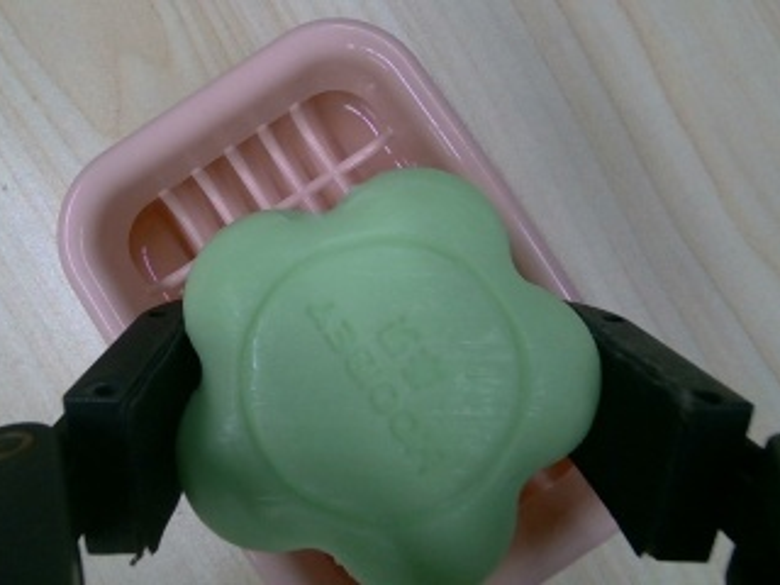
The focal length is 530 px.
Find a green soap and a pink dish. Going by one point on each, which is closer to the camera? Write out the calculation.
Green soap: pixel (400, 369), depth ≈ 6.9 cm
Pink dish: pixel (330, 113), depth ≈ 11.9 cm
Comparison: 6.9 < 11.9
Closer to the camera: green soap
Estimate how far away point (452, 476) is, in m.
0.069
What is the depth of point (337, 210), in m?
0.076
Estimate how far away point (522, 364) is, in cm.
7.0
